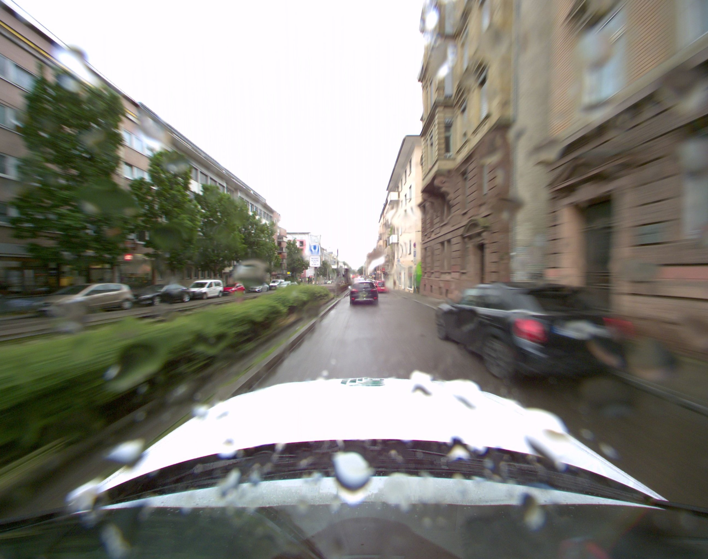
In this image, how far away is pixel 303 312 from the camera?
10611 mm

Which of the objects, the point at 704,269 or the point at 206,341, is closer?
the point at 206,341

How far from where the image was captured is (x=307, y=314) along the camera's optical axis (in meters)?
10.1

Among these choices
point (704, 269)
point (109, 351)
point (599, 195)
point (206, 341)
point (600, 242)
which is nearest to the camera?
point (109, 351)

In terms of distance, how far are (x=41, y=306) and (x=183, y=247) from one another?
462 inches

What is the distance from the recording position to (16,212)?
52.3 feet

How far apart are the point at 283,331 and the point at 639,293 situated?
7.96 metres

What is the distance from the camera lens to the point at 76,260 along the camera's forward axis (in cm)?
1564

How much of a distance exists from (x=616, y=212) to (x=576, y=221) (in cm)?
147

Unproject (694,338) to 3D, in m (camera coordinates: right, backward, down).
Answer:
(5.55, -4.38, 0.98)

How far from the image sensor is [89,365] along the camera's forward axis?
87.5 inches

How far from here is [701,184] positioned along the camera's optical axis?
5012 mm

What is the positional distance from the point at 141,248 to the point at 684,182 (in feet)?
109

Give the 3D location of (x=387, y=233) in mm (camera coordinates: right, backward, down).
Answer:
(5237, -48111, -7938)

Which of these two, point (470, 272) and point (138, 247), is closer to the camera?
point (470, 272)

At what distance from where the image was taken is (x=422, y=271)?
24045mm

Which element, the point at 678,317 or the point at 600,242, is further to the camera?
the point at 600,242

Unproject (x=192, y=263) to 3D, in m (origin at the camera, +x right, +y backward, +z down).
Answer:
(-18.10, -28.91, -1.53)

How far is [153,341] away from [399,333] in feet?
18.2

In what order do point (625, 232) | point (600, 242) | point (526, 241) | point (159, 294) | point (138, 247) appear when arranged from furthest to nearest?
1. point (138, 247)
2. point (159, 294)
3. point (526, 241)
4. point (600, 242)
5. point (625, 232)

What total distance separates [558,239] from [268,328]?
27.3 feet

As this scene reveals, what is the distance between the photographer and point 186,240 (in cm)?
2539

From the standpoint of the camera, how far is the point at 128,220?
1744 centimetres
